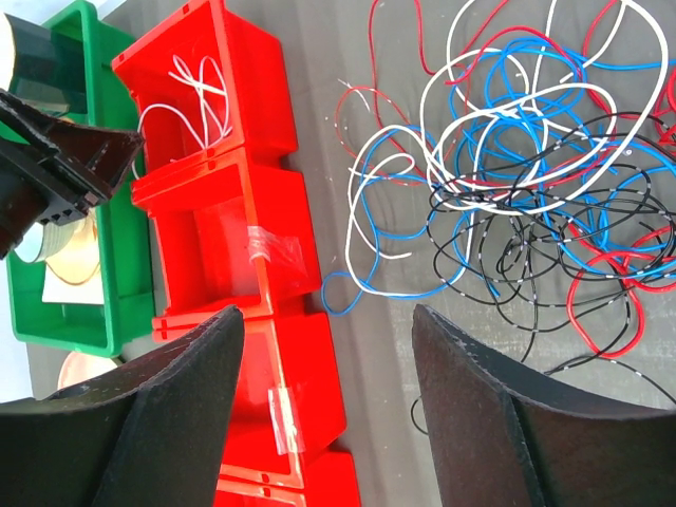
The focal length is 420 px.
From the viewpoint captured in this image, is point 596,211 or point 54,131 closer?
point 596,211

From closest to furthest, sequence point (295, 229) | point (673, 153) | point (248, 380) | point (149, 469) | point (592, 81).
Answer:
point (149, 469) → point (673, 153) → point (592, 81) → point (295, 229) → point (248, 380)

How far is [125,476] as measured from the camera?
64 mm

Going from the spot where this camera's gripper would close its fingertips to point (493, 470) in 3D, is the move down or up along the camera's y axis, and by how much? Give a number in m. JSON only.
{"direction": "down", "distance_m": 0.019}

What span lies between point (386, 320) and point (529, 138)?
0.16 m

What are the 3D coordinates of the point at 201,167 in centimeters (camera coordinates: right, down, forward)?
(-10.3, -6.8, 31.2)

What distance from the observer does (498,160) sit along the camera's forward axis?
0.27 meters

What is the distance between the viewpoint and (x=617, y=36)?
236 mm

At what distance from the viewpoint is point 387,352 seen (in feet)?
1.07

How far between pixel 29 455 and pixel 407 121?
0.30 metres

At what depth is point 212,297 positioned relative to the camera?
425 mm

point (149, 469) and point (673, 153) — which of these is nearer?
point (149, 469)

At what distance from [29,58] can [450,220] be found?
42.7 centimetres

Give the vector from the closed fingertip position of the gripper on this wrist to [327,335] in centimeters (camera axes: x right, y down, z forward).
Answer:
(-0.5, 4.6, 19.9)

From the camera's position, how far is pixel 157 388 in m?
0.08

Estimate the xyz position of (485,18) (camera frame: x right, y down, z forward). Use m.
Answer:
(0.098, -0.159, 0.272)

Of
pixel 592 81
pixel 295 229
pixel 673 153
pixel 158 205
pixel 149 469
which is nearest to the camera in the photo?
pixel 149 469

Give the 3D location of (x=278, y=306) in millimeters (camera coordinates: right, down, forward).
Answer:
(-42, 35, 294)

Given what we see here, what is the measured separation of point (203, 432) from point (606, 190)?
24.5 cm

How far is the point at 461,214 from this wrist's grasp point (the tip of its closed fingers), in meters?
0.17

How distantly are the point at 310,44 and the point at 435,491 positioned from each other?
372 millimetres

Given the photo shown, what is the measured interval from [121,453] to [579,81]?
29.1cm

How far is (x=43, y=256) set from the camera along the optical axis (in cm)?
46.3

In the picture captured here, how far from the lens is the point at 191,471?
0.309 feet

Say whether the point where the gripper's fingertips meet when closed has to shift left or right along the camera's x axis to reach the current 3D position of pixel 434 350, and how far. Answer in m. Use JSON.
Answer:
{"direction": "right", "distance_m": 0.031}

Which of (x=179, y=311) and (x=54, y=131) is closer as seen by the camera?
(x=54, y=131)

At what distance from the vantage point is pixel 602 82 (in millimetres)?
241
